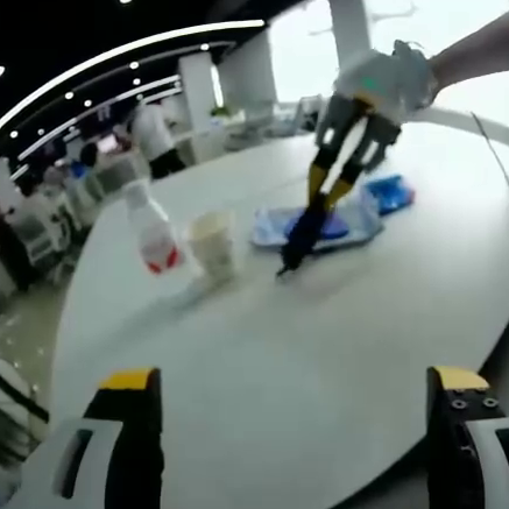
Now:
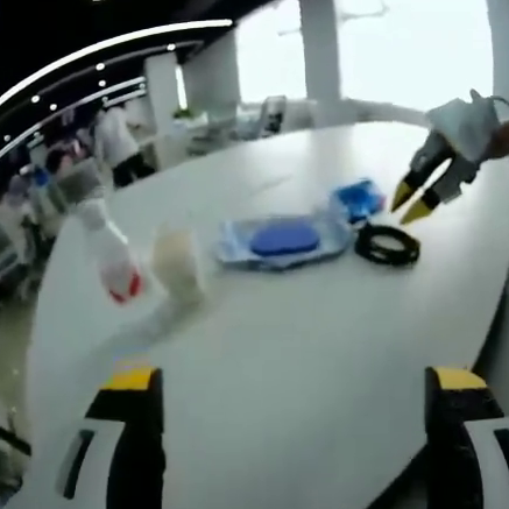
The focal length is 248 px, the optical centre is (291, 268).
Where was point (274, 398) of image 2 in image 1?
[295, 368]
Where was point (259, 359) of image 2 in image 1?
[284, 332]
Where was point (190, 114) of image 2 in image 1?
[227, 112]
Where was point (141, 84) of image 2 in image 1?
[176, 82]
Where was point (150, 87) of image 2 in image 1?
[186, 86]
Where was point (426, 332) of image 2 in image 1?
[446, 317]
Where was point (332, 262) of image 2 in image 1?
[360, 249]
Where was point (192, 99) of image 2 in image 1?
[228, 97]
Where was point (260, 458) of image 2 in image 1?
[274, 424]
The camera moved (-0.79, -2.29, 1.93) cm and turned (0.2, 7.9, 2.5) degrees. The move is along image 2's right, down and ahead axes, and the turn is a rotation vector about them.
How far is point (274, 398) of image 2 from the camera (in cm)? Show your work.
Same point in image 1: (295, 368)
Lens distortion: too large to triangulate
Depth ≈ 21.5 cm
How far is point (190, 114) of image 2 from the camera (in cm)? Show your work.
Same point in image 1: (227, 112)
Lens distortion: too large to triangulate
Depth ≈ 275.4 cm
